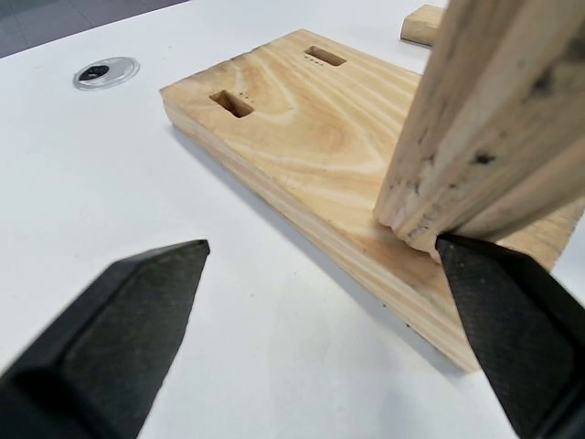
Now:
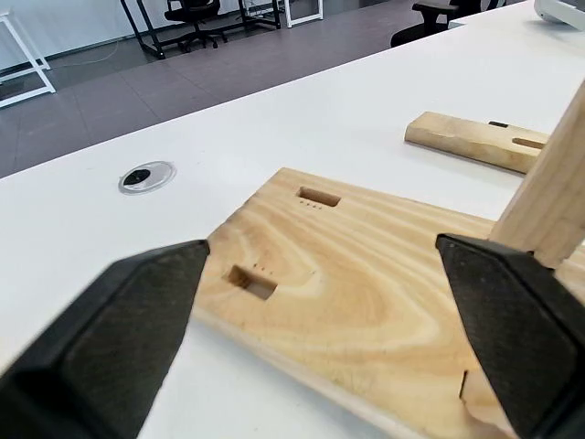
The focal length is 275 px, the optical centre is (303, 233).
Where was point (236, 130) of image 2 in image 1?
[208, 26]
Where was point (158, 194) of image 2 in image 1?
[120, 90]
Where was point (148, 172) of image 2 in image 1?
[107, 68]
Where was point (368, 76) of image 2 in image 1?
out of view
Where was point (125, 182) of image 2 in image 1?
[81, 78]
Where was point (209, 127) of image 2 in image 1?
[176, 23]
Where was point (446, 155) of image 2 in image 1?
hidden
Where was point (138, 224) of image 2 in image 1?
[99, 120]
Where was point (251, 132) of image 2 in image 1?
[226, 28]
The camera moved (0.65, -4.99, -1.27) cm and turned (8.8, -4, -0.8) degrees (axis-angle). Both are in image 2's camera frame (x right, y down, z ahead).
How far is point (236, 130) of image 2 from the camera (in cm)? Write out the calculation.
Same point in image 1: (208, 26)
Lens distortion: small
Corrected for the turn = (208, 26) rotated by (-8.8, 4, 0.8) degrees = (239, 88)
Disparity in y = 88 − 130 = -42 px
Pixels from centre = 88 − 233 = -145 px
Depth = (focal length × move down − pixels from centre × move ahead) / disparity = (275 × (-4.99) − (-145) × (-1.27)) / (-42) = (-1372.25 − 184.15) / (-42) = -1556.4 / (-42) = 37.1 cm
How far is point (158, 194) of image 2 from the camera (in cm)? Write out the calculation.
Same point in image 1: (120, 90)
Lens distortion: small
Corrected for the turn = (120, 90) rotated by (-8.8, 4, 0.8) degrees = (158, 142)
Disparity in y = 142 − 194 = -52 px
Pixels from centre = 142 − 233 = -91 px
Depth = (focal length × move down − pixels from centre × move ahead) / disparity = (275 × (-4.99) − (-91) × (-1.27)) / (-52) = (-1372.25 − 115.57) / (-52) = -1487.82 / (-52) = 28.6 cm
